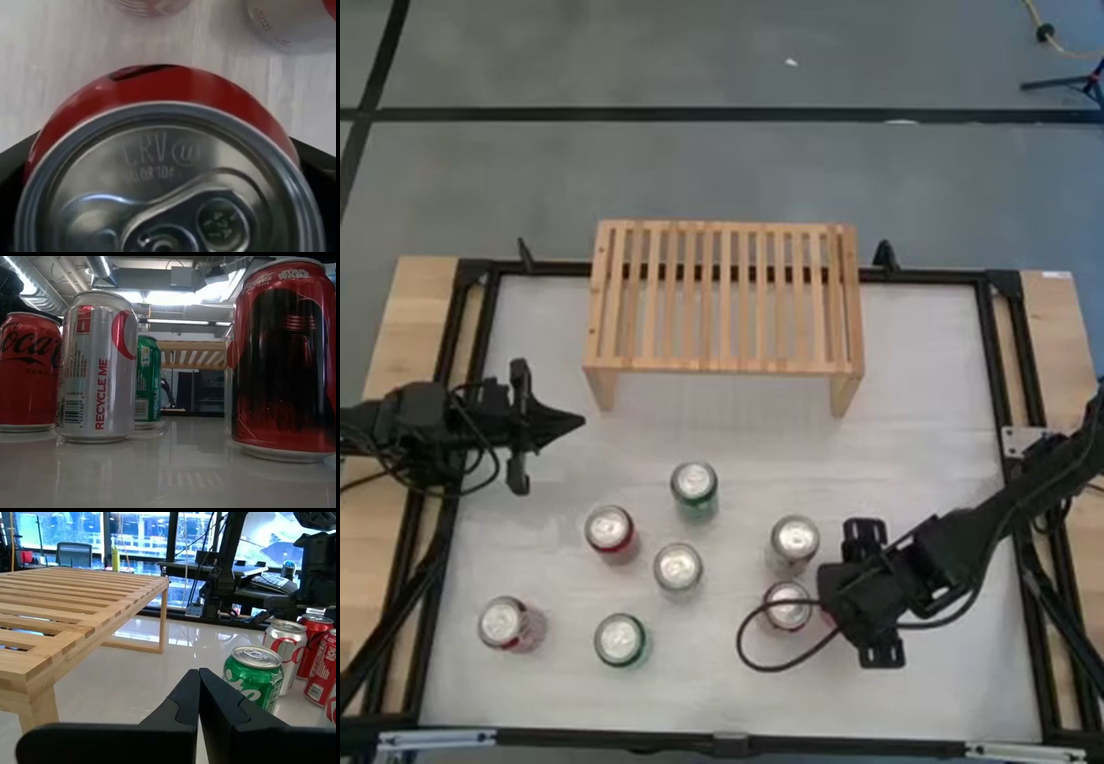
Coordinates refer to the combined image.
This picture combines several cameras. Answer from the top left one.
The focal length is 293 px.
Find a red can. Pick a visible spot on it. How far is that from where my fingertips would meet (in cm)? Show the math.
Where the fingertips would meet: pixel (160, 138), depth: about 10.9 cm
Red can: pixel (165, 171), depth: about 6.2 cm
Forward = object depth - fingertip depth = 6.2 - 10.9 = -4.7 cm
Right of the fingertips: about -0.3 cm
Down from the fingertips: about -0.1 cm
Total distance = sqrt(forward^2 + right^2 + down^2) = sqrt((-4.7)^2 + (-0.3)^2 + (-0.1)^2) = 4.7 cm
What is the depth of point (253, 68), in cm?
16.4
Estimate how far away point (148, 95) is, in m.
0.06
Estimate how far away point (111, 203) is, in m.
0.06
